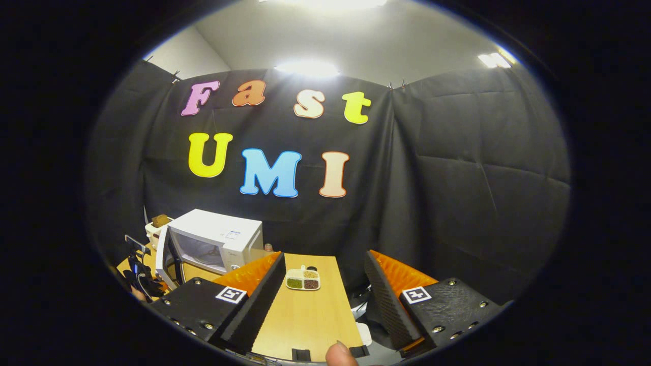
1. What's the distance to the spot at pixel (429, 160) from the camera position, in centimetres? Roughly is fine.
62 centimetres
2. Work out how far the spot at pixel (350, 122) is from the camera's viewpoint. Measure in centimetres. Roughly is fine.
89 centimetres
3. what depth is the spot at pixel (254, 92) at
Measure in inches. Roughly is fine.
30 inches
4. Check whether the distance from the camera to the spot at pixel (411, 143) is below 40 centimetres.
no
